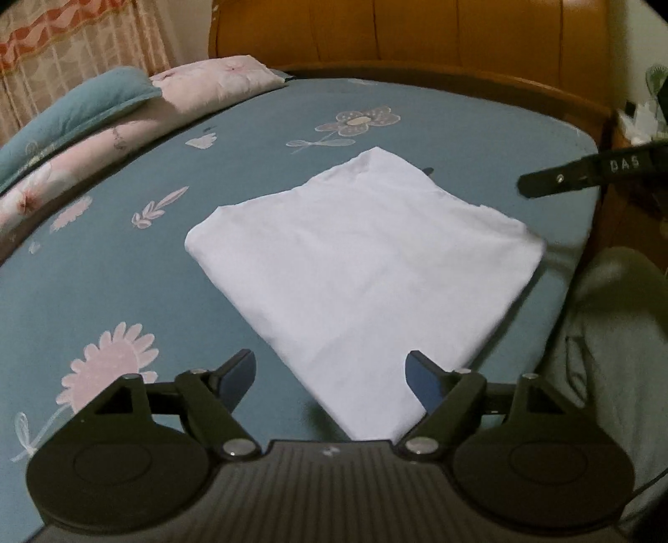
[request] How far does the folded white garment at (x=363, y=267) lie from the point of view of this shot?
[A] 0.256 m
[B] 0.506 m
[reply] [A]
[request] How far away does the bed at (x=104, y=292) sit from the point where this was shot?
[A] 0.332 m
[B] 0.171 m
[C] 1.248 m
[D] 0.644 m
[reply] [A]
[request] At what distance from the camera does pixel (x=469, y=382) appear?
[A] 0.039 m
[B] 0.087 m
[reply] [B]
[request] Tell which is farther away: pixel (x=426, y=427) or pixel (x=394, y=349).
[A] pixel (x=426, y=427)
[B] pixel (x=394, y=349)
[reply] [B]
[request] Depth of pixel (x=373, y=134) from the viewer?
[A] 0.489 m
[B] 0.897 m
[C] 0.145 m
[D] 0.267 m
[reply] [A]
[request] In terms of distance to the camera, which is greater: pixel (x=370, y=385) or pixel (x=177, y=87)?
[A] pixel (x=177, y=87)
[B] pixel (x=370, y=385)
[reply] [A]
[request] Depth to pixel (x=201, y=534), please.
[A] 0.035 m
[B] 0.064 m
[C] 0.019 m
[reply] [A]
